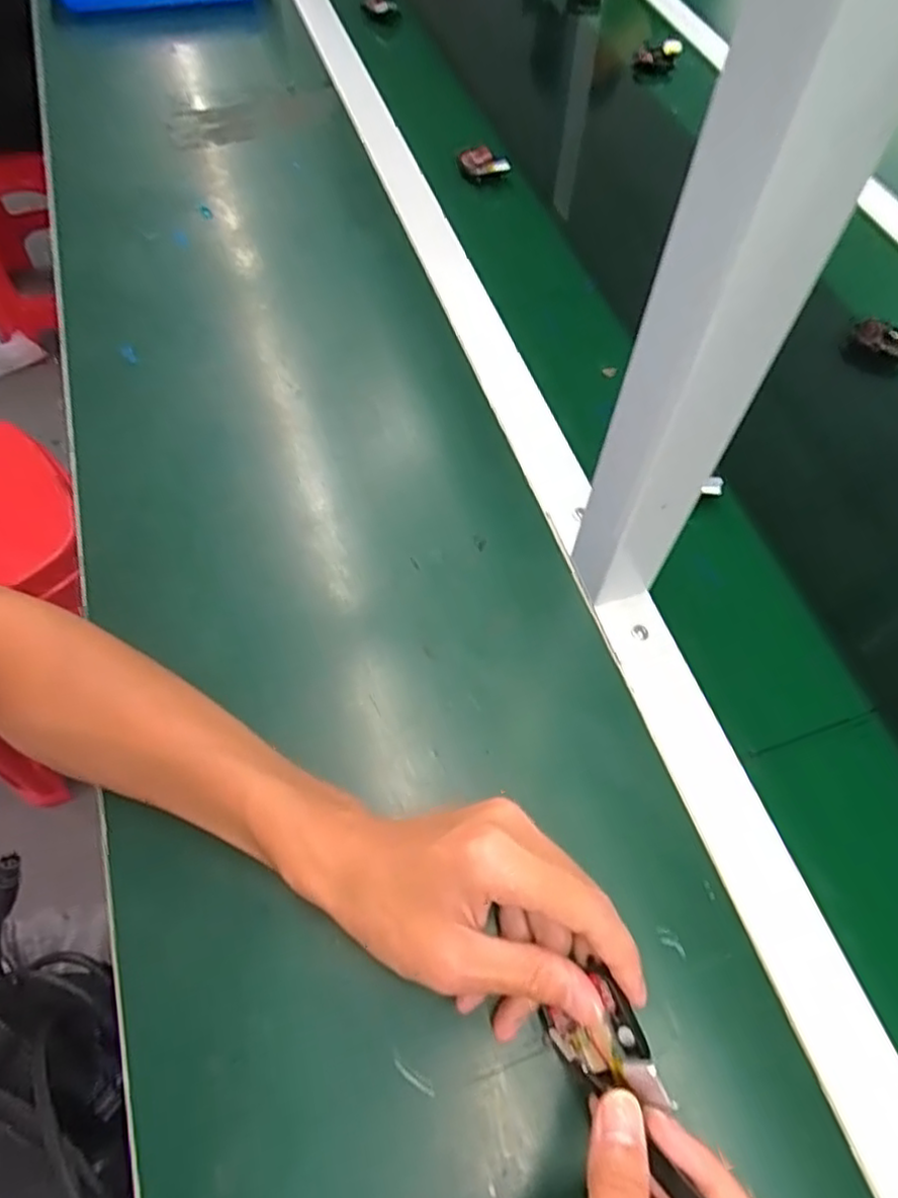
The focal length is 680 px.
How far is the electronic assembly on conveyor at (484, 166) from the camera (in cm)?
66.6
